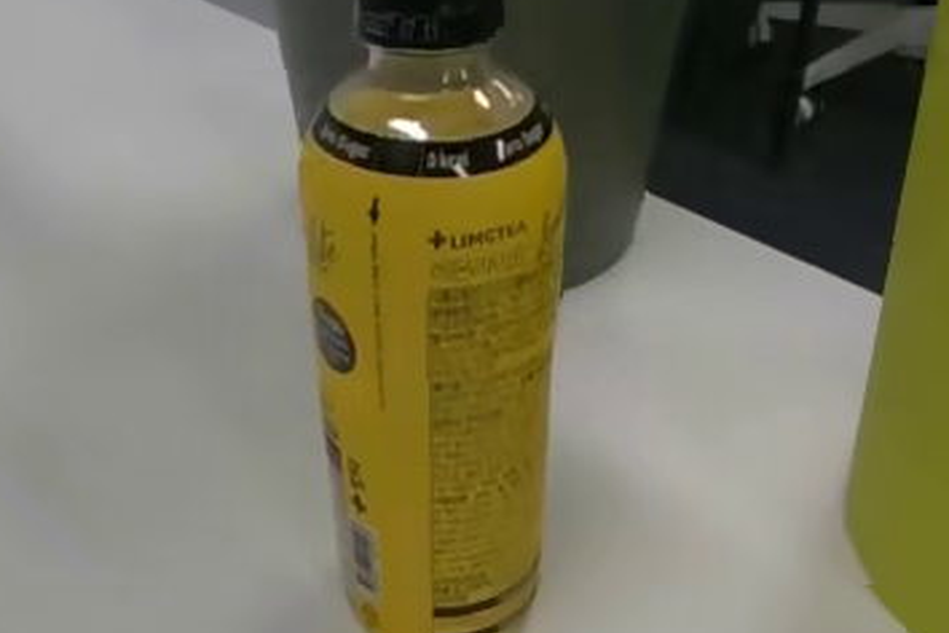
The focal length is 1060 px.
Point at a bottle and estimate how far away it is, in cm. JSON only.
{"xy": [432, 207], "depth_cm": 22.2}
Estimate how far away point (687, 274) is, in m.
0.481
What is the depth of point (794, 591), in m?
0.342
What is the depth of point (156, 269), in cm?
49.2
